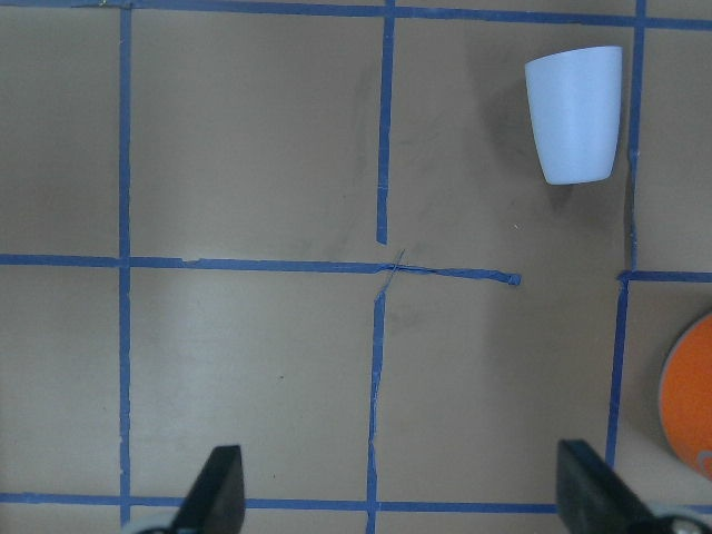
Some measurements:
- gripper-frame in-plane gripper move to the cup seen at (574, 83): right: 6.4 inches, then up: 7.1 inches
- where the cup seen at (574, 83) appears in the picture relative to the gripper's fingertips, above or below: above
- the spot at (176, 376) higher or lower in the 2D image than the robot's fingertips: higher
